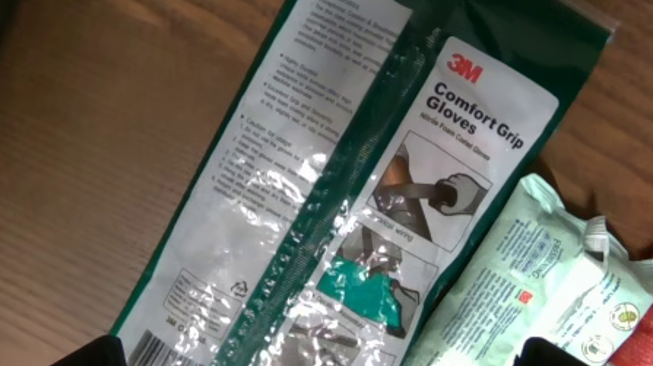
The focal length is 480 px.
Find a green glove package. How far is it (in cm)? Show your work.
Pixel: (424, 63)
Opposite edges: (214, 141), (446, 284)
Apparent span = sqrt((446 - 214)^2 + (284 - 141)^2) = 273 px
True span ≈ 12.9 cm
Distance from the camera = focal length * true span / apparent span = 480 * 12.9 / 273 = 22.7 cm
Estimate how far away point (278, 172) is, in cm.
22.2
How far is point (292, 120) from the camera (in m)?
0.219
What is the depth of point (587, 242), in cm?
21.3
